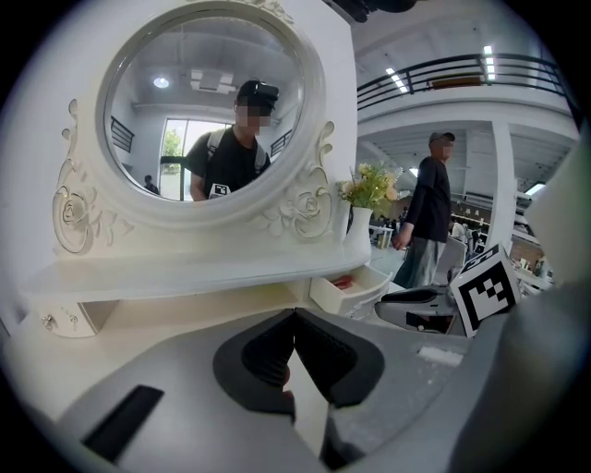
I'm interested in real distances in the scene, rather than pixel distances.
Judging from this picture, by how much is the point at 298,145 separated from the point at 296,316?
0.309 m

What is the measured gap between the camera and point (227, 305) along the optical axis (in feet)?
0.774

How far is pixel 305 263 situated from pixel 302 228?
115mm

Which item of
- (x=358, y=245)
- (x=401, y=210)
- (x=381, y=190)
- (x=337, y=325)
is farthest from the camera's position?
(x=401, y=210)

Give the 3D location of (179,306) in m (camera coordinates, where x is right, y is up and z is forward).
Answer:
(-0.220, -0.130, 0.203)

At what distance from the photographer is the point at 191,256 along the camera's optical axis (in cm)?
21.8

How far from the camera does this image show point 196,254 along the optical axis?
0.228 metres

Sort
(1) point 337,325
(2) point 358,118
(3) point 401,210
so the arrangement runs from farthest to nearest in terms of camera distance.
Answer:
(3) point 401,210
(2) point 358,118
(1) point 337,325

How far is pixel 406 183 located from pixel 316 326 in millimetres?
5616

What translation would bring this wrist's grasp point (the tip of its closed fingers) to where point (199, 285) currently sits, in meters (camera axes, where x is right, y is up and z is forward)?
(-0.128, -0.005, 0.038)

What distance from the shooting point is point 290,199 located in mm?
304

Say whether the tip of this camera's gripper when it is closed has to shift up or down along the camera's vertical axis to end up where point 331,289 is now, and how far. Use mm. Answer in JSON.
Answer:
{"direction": "down", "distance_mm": 29}

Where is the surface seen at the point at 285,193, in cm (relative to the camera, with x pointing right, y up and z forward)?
(-2.2, 9.6, 29.5)

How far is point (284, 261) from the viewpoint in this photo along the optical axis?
24.3cm

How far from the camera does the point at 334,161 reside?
0.366 metres

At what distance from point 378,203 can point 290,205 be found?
23.9 cm

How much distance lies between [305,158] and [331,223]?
184mm

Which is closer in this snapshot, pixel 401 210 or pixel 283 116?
pixel 283 116

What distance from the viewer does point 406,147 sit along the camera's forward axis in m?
2.155

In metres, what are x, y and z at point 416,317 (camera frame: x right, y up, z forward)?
(0.147, -0.098, 0.126)

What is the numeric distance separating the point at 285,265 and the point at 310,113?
1.125 feet

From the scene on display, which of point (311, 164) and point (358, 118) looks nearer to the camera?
point (311, 164)

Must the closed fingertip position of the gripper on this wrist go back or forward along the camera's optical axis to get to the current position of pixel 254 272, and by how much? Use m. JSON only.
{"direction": "forward", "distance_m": 0.083}

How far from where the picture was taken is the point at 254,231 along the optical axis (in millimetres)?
283

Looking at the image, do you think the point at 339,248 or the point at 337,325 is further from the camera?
the point at 339,248

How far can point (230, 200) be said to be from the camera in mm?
230

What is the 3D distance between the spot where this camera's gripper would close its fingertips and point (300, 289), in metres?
0.156
